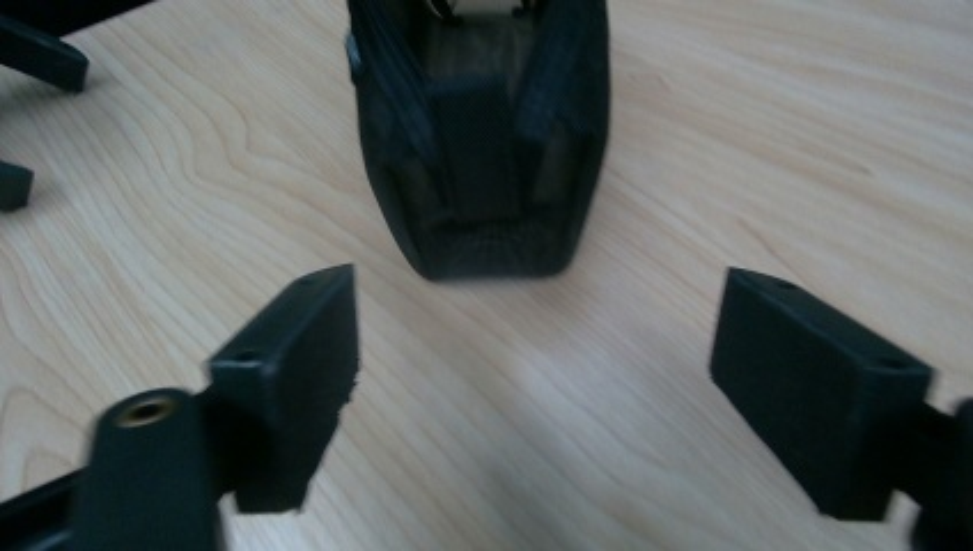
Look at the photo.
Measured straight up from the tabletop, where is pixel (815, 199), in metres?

It's 0.000 m up.

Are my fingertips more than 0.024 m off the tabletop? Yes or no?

yes

